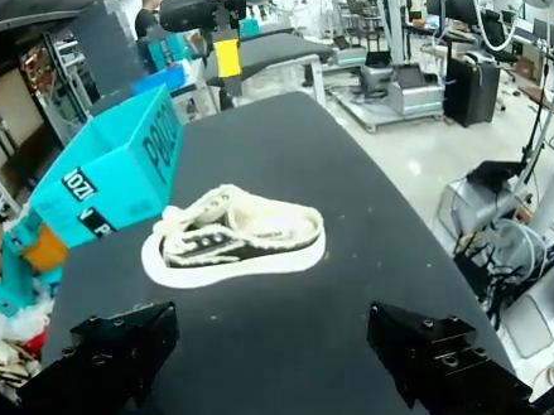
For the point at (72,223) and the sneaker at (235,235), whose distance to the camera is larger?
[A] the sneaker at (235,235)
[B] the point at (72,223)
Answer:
[B]
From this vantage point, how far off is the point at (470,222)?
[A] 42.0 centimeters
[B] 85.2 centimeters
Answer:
[B]
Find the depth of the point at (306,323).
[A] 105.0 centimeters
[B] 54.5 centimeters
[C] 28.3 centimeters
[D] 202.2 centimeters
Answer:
[C]
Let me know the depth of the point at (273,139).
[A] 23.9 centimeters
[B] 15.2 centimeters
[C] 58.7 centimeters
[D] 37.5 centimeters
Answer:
[C]
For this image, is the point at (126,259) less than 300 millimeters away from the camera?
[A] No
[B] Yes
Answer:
[A]
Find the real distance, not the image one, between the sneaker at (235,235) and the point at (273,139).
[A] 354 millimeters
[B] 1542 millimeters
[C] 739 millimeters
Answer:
[A]
